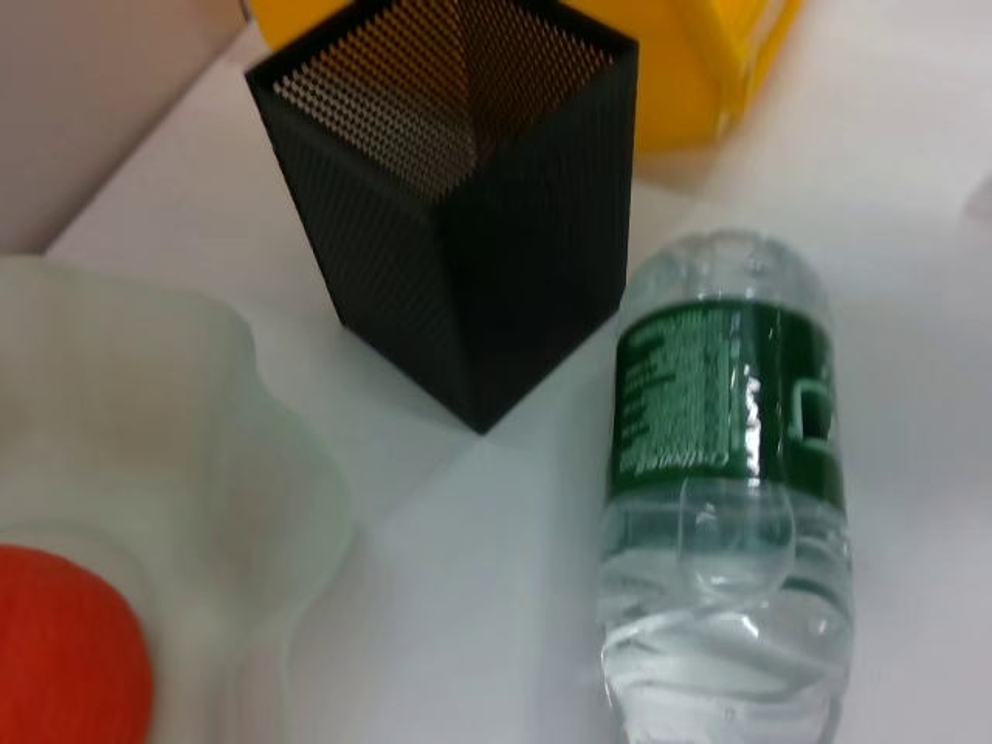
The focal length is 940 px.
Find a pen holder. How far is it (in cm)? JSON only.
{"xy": [465, 200], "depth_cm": 22.0}
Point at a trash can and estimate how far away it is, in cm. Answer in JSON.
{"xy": [530, 256], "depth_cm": 25.5}
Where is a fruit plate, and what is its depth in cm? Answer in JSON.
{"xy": [155, 436], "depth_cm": 28.7}
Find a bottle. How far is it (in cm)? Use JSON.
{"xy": [723, 465], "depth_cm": 22.1}
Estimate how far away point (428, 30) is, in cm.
27.7
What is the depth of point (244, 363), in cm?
26.0
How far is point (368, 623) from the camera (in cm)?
27.1
